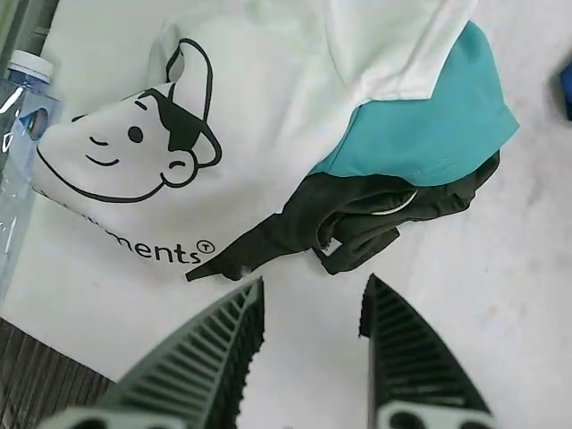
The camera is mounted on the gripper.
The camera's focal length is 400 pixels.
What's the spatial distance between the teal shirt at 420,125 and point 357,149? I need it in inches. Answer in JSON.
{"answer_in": 1.4}

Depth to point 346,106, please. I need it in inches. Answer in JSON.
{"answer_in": 8.6}

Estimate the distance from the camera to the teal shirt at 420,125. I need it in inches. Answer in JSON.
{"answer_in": 8.7}

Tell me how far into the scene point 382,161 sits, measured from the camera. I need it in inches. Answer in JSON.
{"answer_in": 8.8}

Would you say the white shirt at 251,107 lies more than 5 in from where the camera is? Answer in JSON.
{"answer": true}

